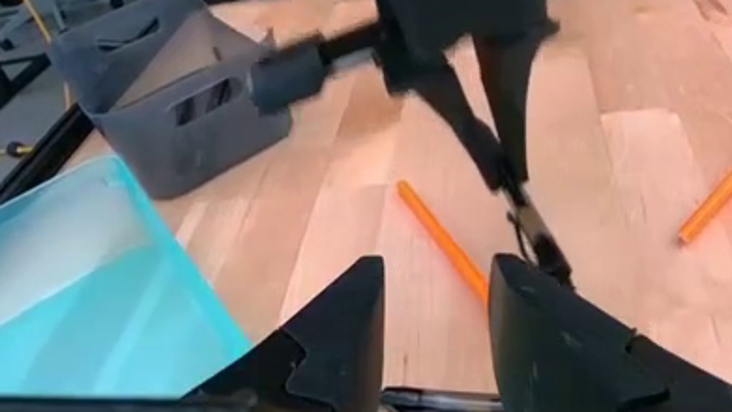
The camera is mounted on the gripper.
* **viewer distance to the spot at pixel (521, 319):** 8 centimetres
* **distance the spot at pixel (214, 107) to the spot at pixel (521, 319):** 37 centimetres
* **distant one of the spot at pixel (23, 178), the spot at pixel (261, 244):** The spot at pixel (23, 178)
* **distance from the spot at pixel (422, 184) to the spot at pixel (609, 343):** 32 centimetres
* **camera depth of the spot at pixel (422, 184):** 39 centimetres
